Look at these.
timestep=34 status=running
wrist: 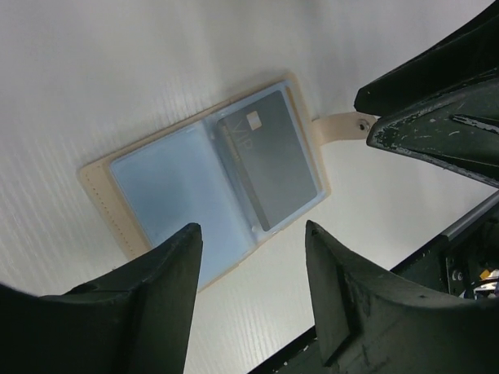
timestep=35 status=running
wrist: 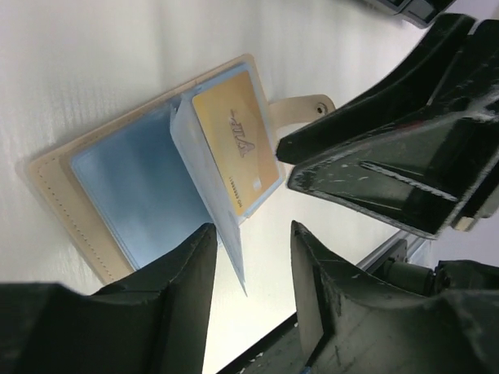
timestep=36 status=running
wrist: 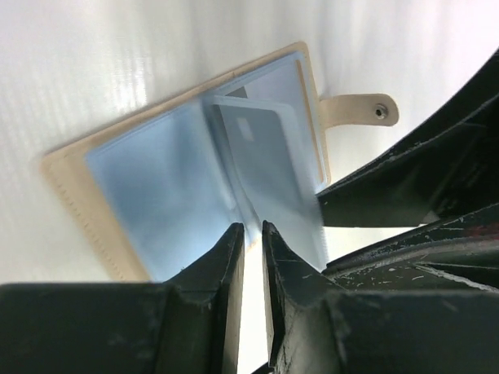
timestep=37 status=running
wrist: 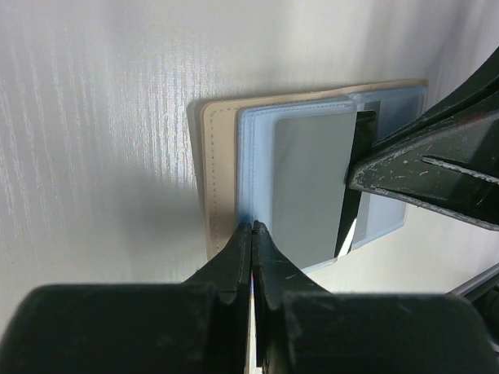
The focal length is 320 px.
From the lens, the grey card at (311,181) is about 15.6 cm away.
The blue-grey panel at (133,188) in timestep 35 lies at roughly 16.4 cm from the camera.
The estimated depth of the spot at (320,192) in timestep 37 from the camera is 16.1 cm.
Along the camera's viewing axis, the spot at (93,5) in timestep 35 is 14.3 cm out.
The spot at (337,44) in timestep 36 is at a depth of 21.5 cm.
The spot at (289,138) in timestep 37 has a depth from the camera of 14.1 cm.
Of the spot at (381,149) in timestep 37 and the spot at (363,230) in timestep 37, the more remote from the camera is the spot at (363,230) in timestep 37.
